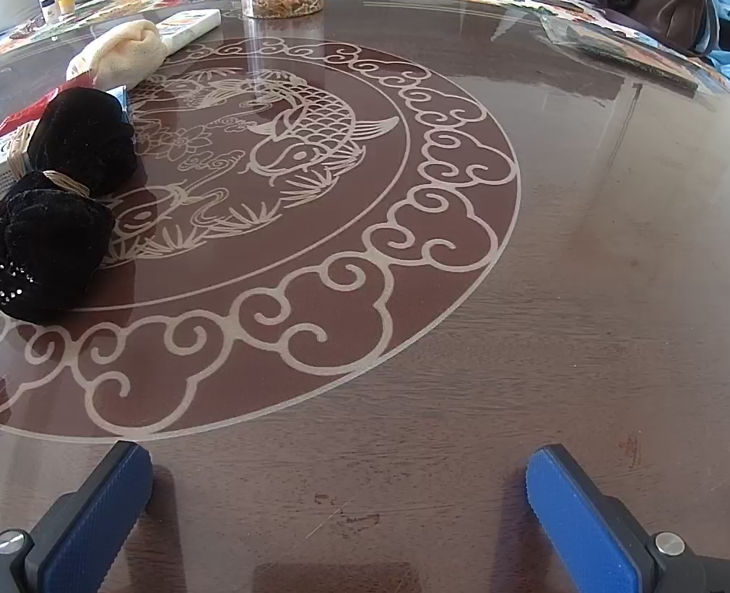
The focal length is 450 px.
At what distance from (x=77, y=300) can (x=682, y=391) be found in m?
0.227

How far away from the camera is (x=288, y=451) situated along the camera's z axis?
0.375ft

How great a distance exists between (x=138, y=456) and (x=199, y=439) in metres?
0.020

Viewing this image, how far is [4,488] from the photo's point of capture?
0.310ft

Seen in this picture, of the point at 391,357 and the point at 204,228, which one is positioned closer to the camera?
the point at 391,357

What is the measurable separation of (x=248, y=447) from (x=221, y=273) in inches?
2.60

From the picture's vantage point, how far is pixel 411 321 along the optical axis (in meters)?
0.144

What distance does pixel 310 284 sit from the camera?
15.1 cm

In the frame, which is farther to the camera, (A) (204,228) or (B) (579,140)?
(B) (579,140)

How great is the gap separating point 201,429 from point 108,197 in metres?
0.129

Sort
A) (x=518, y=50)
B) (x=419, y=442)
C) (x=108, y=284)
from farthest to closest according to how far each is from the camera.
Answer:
(x=518, y=50) → (x=108, y=284) → (x=419, y=442)

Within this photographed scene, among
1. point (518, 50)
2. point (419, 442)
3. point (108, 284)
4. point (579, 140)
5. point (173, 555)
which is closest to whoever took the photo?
point (173, 555)

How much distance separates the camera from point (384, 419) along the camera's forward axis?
12.2 cm

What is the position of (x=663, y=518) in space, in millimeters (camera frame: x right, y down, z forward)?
(94, 67, 102)

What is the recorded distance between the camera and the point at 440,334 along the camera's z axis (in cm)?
14.1

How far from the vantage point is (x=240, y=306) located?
144mm

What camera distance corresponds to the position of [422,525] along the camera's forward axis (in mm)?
103

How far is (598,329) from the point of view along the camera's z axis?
146 mm

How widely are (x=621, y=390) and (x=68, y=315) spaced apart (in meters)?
0.198

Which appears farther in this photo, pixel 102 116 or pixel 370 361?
pixel 102 116

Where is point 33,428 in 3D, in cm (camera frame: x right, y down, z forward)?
(-10.6, 4.1, 10.9)

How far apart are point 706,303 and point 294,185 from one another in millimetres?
195

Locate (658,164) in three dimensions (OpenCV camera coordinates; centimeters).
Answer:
(18.9, -8.6, 23.1)
